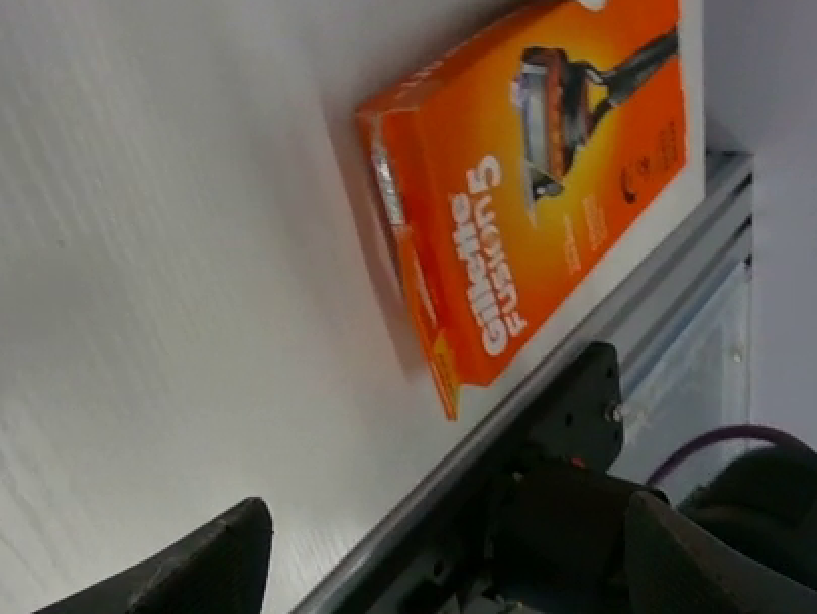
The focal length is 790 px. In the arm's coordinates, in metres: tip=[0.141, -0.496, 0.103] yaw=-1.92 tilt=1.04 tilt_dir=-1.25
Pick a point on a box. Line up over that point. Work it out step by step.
Box: pixel (523, 148)
Where the gripper would land: (157, 420)
Offset right in the picture ≈ 0.130 m
Offset up in the picture ≈ 0.067 m
Picture right, in the arm's axes = (cos(yaw), sin(yaw)) = (cos(-1.92), sin(-1.92)) = (-0.342, -0.940)
Picture up, in the arm's axes = (-sin(yaw), cos(yaw)) = (0.940, -0.342)
Move = offset right * picture right + offset up * picture up = 0.130 * (-0.342, -0.940) + 0.067 * (0.940, -0.342) = (0.019, -0.145) m
Target = tip + move = (0.141, -0.496) + (0.019, -0.145) = (0.160, -0.641) m
Length of the move = sqrt(0.019^2 + (-0.145)^2) = 0.146 m
Already lined up (within 0.02 m)? 0.146 >= 0.02, so no
